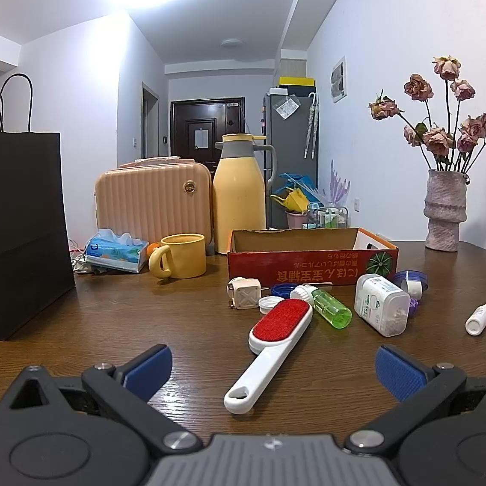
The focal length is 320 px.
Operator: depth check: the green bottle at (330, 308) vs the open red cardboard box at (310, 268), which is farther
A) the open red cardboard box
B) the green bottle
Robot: A
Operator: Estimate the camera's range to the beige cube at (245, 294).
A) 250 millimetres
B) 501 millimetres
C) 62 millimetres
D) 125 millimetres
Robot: B
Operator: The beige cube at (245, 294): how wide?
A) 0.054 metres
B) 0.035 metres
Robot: A
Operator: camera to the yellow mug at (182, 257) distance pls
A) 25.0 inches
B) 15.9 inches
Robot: A
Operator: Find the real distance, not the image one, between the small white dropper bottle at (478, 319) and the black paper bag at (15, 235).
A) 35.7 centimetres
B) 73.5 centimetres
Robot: B
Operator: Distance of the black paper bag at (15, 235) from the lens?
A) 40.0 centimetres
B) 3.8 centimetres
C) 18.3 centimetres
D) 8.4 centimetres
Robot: A
